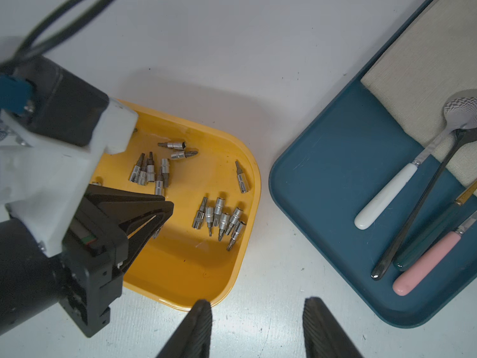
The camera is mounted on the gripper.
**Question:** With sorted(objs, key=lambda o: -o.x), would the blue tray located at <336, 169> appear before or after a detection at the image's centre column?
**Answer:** before

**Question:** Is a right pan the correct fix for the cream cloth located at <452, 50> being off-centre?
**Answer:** yes

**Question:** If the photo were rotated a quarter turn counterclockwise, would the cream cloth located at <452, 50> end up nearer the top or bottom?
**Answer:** top

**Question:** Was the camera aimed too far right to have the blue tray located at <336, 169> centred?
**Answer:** no

